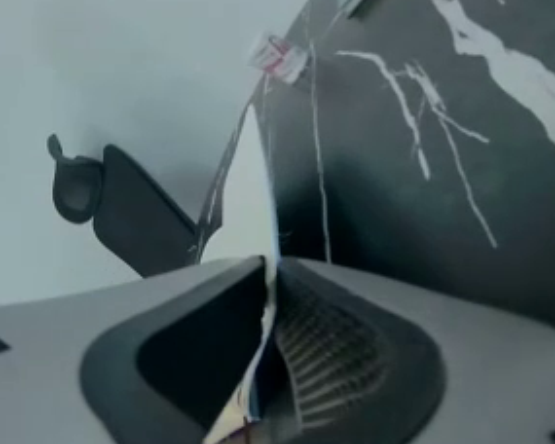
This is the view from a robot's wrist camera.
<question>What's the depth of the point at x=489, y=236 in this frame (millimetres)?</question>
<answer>About 107 mm</answer>
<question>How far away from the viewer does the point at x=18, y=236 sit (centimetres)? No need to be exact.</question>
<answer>About 91 cm</answer>
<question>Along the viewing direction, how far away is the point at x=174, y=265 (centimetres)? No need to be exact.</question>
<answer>About 82 cm</answer>
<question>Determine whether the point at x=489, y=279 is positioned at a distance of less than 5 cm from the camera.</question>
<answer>No</answer>
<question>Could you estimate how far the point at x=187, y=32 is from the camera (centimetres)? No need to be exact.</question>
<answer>About 54 cm</answer>
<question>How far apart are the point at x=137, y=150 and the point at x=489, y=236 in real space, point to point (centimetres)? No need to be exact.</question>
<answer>About 91 cm</answer>
